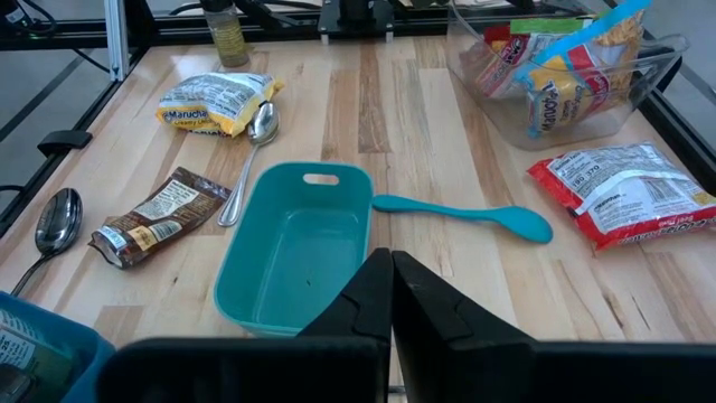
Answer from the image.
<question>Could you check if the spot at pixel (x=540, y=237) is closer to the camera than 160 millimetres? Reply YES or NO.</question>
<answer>NO</answer>
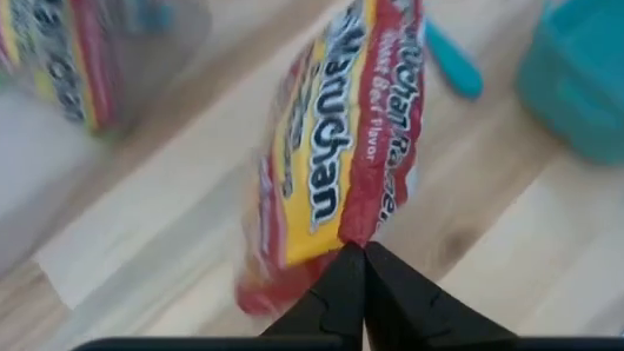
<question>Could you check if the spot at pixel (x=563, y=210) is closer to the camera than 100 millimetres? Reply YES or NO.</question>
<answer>NO</answer>
